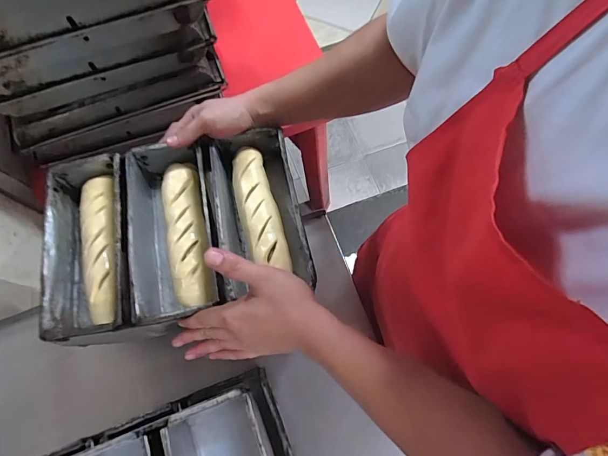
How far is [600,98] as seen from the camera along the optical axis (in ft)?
0.584

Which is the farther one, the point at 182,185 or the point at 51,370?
the point at 51,370

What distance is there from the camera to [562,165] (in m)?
0.191

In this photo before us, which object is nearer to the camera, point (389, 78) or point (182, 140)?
point (389, 78)

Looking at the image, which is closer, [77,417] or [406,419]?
[406,419]

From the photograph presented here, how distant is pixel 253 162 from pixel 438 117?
29.4 cm

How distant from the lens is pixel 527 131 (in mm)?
214

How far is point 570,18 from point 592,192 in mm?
93

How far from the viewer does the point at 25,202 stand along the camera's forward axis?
35.12 inches

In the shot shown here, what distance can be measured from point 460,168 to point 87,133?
75.7cm

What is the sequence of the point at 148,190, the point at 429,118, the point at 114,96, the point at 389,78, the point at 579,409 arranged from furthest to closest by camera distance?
the point at 114,96 > the point at 148,190 > the point at 389,78 > the point at 429,118 > the point at 579,409

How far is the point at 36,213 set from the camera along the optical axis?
2.992ft

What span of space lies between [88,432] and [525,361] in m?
0.610

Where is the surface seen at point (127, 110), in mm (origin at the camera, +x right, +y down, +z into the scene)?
(-352, -234, 758)

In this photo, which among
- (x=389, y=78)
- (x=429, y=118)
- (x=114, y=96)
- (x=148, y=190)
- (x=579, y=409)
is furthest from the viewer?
(x=114, y=96)

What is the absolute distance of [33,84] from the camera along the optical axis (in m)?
0.664

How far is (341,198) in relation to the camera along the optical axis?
1.595 m

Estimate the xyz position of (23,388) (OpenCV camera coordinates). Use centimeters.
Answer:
(-43.2, 24.7, 58.7)

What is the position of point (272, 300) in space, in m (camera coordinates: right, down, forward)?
(-0.030, 0.071, 0.371)

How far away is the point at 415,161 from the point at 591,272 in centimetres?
16.2

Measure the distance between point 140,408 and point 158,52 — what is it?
59.3 centimetres

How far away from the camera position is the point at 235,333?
40.1cm

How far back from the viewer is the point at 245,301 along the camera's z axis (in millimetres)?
385
